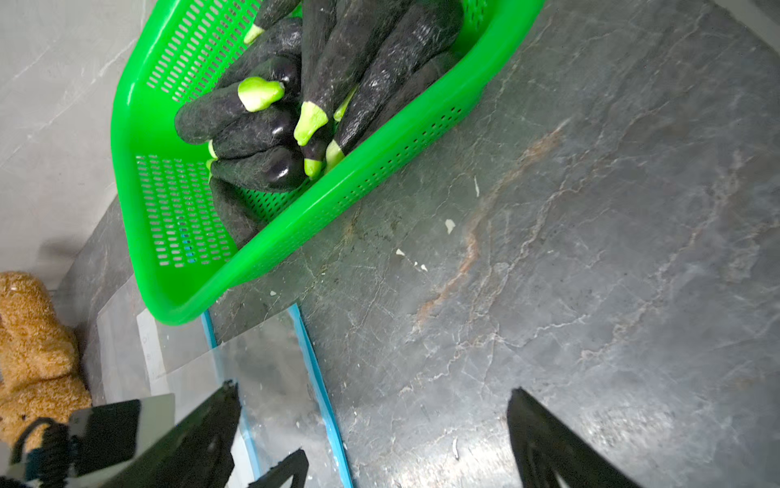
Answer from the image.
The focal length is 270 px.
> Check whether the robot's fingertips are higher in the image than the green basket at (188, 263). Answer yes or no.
No
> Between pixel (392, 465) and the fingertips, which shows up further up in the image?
The fingertips
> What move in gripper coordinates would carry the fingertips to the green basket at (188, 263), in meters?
Left by 0.196 metres / down by 0.055 metres / forward by 0.181 metres
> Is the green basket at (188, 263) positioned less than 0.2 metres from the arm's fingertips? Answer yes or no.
No
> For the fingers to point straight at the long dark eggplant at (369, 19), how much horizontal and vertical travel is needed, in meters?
Left by 0.006 metres / up by 0.136 metres
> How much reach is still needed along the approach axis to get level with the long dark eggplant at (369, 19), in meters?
0.183 metres
